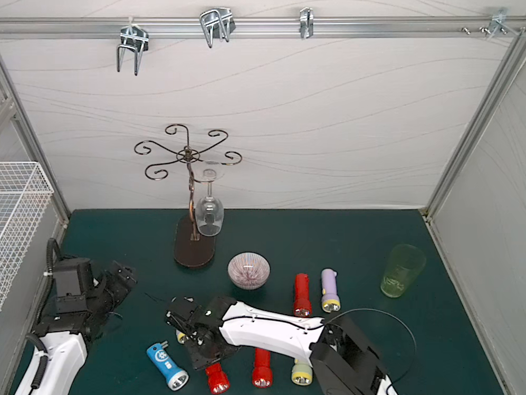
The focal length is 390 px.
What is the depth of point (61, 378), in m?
0.512
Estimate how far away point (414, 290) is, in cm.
104.6
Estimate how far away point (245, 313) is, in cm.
65.8
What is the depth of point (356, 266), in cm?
104.6
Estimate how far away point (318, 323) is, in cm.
58.7
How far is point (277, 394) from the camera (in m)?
0.886
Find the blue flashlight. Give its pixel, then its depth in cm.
(175, 378), 85.4 cm
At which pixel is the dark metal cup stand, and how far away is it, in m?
(192, 158), 0.921 m
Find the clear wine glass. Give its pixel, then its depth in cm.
(208, 209), 90.8 cm
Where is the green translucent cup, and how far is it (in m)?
(407, 259), 0.984 m
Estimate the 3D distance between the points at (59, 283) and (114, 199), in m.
0.626
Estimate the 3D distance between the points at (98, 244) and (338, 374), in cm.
82.5
